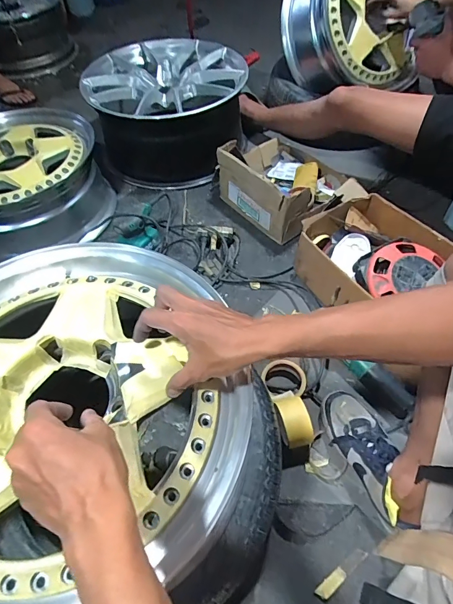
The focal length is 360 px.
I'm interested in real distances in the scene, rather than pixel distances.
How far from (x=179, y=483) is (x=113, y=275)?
0.32 metres

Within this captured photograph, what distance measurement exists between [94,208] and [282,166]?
61.7 cm

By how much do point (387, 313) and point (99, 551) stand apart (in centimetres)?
29.5

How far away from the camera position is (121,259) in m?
0.56

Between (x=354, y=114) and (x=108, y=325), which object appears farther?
(x=354, y=114)

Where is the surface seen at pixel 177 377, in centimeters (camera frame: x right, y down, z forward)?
(-5.7, 8.7, 41.9)

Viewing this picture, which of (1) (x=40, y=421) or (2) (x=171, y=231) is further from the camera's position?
(2) (x=171, y=231)

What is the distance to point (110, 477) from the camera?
26.9 centimetres

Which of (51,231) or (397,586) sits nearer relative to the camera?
(397,586)

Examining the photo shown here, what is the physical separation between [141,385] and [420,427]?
0.42 meters

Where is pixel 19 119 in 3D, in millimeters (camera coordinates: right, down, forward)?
(-632, -556, 1113)

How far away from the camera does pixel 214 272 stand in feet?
3.26

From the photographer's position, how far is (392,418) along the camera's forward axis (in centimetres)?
73.7

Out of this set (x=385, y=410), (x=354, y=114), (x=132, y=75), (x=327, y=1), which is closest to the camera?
(x=385, y=410)

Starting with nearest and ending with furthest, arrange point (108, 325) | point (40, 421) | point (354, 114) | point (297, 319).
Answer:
point (40, 421)
point (297, 319)
point (108, 325)
point (354, 114)

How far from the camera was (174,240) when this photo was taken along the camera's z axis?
107.5 centimetres

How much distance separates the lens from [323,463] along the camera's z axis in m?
0.70

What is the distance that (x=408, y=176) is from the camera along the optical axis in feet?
3.79

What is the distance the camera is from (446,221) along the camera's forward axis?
1.05 meters

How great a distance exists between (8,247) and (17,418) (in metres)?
0.74

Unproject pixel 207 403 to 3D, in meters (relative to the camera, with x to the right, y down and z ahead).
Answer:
(-0.023, 0.122, 0.439)

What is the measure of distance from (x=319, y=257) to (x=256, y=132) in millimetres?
757

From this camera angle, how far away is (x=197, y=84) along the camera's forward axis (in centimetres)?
111.4
